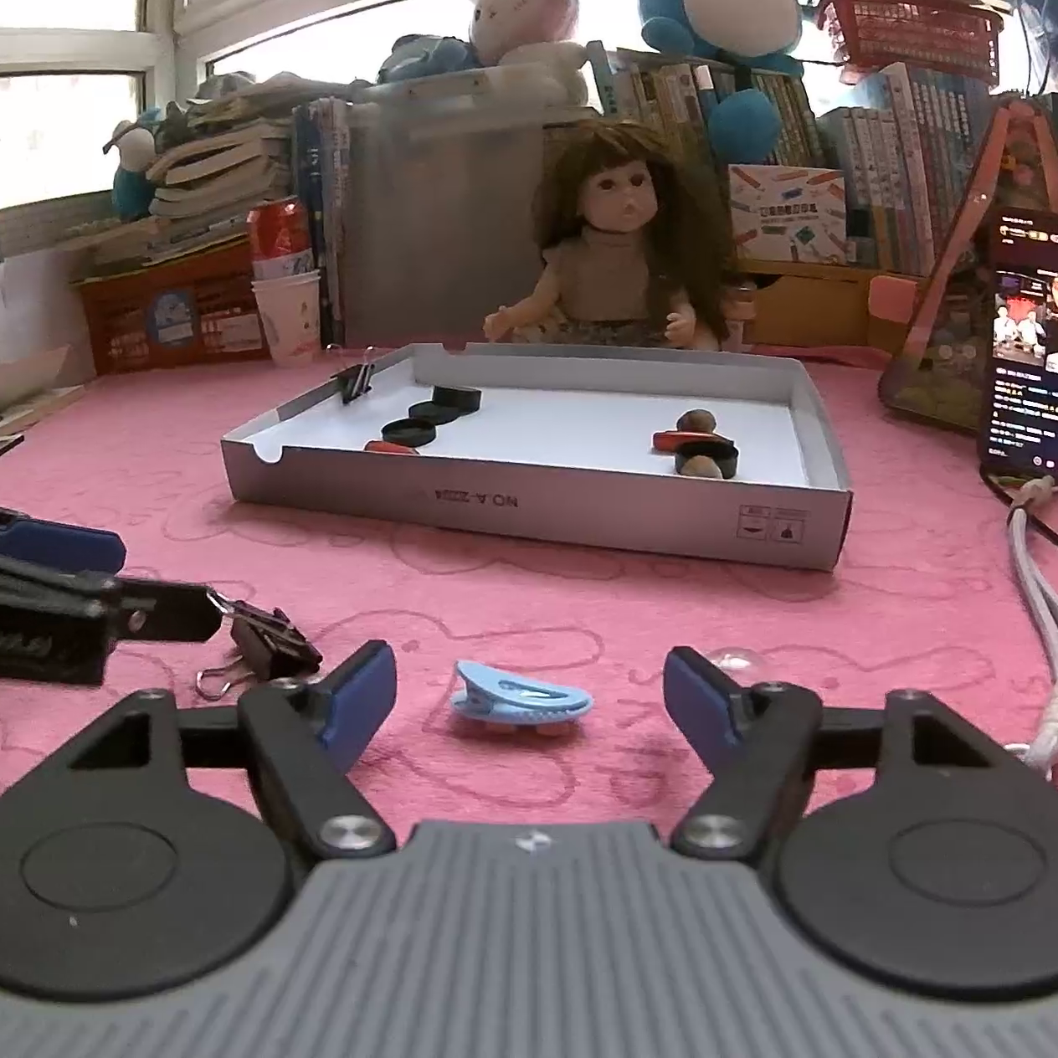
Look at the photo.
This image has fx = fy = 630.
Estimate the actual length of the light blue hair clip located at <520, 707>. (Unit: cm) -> 3.5 cm.
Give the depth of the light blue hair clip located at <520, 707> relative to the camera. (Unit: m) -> 0.164 m or so.
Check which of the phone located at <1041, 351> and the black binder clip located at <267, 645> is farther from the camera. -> The phone is the farther one.
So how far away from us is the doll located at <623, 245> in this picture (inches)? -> 19.7 in.
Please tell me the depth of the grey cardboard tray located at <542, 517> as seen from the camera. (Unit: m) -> I'd say 0.258 m.
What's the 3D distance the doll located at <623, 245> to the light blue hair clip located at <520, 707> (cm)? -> Around 44.5 cm, point to point.
